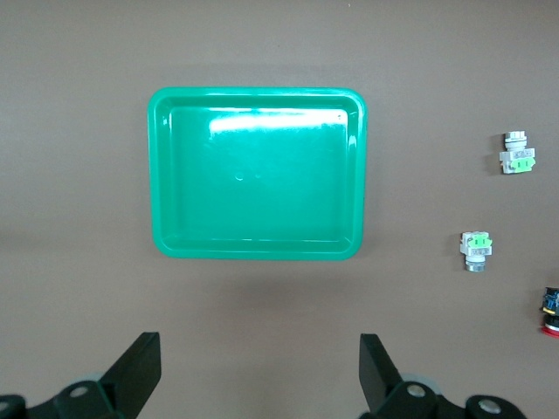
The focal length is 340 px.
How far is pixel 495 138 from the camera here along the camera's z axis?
1.741 ft

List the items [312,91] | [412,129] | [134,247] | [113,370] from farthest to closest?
[134,247] → [412,129] → [312,91] → [113,370]

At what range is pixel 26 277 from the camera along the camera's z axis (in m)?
0.58

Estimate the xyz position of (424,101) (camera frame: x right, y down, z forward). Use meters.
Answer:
(0.221, -0.174, 0.525)

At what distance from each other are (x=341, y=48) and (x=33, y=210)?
1.858 ft

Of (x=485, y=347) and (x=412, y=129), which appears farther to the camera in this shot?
(x=485, y=347)

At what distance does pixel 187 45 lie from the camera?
0.52 metres

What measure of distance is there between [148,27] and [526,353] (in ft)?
2.70

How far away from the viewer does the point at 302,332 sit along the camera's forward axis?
58.1 cm

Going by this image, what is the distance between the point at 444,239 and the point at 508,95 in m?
0.24

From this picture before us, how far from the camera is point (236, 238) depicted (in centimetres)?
56.1

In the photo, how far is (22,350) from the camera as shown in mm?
596

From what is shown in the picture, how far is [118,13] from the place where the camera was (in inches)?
20.27

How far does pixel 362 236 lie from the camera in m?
0.56

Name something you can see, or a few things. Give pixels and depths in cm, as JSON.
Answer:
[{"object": "green tray", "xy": [258, 174], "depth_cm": 54.5}]

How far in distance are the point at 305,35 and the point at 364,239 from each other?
1.095 feet

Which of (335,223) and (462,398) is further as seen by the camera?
(462,398)

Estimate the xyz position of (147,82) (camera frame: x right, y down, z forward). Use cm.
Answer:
(-21.2, -20.6, 52.8)
